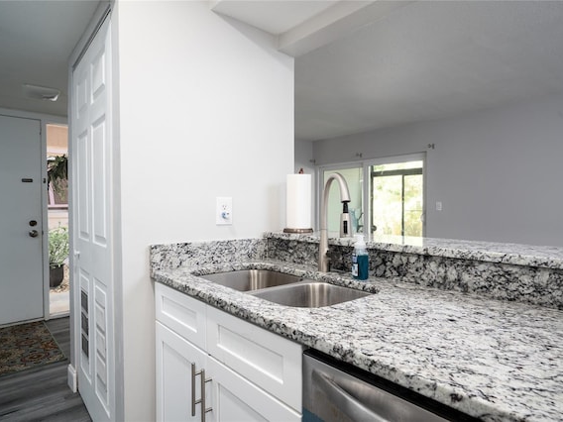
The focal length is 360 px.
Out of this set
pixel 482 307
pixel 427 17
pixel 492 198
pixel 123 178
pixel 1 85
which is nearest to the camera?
pixel 482 307

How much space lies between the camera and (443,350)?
0.67m

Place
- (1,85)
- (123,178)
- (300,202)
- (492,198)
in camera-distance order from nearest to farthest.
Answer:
(123,178) → (300,202) → (1,85) → (492,198)

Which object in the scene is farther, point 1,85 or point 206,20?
point 1,85

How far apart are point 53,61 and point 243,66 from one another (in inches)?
58.8

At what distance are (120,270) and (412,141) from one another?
496 cm

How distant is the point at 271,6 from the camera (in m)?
1.65

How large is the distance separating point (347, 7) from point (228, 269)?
129 cm

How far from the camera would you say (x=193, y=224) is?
1.66m

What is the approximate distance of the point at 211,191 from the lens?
1.71 m

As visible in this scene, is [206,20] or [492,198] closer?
[206,20]

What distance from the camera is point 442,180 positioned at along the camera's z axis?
5.11 meters

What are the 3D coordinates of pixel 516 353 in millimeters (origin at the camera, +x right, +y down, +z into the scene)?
(443, 268, 653)

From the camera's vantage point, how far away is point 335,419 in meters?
0.71

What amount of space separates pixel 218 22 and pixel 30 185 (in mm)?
3139

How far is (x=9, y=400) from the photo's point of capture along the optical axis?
7.33 feet

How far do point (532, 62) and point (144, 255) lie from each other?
3517 millimetres

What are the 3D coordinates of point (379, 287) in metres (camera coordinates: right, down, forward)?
(0.33, 0.26, 1.19)

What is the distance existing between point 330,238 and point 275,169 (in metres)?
0.57

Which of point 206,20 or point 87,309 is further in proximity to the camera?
point 87,309

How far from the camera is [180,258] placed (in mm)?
1607

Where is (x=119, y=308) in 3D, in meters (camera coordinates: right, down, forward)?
(-0.68, 0.41, 1.52)

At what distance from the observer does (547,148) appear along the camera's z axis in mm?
4104
